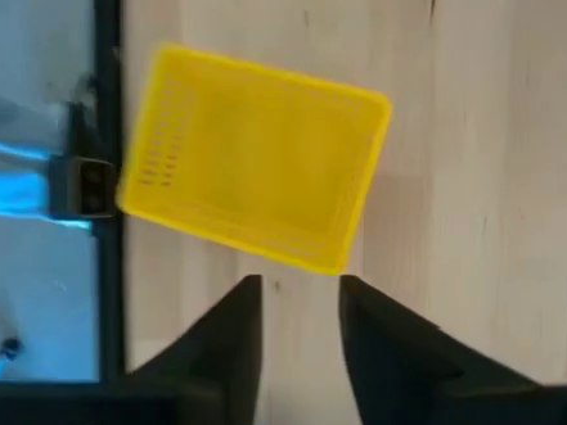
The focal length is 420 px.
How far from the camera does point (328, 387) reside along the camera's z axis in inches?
12.62

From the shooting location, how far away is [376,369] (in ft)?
0.276

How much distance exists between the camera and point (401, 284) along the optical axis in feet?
1.011

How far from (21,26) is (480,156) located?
1.240 ft

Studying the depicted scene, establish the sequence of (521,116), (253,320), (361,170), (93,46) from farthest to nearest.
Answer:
(93,46), (521,116), (361,170), (253,320)

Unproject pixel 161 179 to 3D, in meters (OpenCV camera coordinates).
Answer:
(-0.090, -0.024, 0.298)

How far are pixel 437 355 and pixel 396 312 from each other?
0.016m

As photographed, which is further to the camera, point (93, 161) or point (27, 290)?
point (27, 290)

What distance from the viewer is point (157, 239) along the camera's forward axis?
0.333 m

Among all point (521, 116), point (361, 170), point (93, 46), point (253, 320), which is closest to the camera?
point (253, 320)

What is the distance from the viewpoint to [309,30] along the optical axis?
0.306 m

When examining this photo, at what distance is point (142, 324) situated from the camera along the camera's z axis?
1.115 feet

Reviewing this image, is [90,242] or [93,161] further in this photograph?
[90,242]

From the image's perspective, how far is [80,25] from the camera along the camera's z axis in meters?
0.325

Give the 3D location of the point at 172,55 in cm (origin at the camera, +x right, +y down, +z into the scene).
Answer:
(-7.2, -10.1, 26.4)

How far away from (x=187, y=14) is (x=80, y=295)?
0.247m

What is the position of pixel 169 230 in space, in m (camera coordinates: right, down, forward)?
(-0.093, 0.015, 0.331)

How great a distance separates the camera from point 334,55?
305mm

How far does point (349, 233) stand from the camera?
25.7cm

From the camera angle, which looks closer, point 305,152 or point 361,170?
point 361,170

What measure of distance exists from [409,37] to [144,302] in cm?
28.8

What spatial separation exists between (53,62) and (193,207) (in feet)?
0.568

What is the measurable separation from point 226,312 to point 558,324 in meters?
0.303
